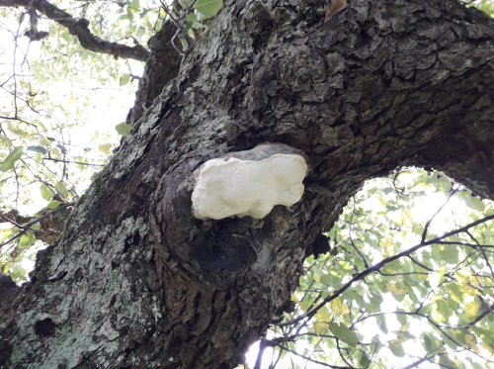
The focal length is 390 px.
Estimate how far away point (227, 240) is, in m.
0.348
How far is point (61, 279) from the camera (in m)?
0.366
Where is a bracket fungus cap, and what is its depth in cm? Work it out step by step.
Pixel: (249, 182)
Opposite edges: (192, 199), (306, 166)
Apparent span = √((306 − 192)² + (199 − 166)²) = 119 px
True span ≈ 10.5 cm
Distance = focal length × true span ÷ apparent span = 390 × 10.5 ÷ 119 = 34.4 cm
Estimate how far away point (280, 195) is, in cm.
36.8
